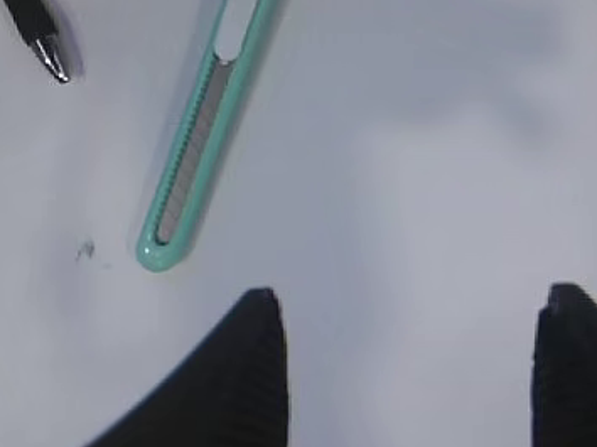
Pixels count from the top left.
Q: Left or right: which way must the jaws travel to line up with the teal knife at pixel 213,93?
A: left
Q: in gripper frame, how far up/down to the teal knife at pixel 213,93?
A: 3.0cm down
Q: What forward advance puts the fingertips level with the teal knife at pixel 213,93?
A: 16.5cm
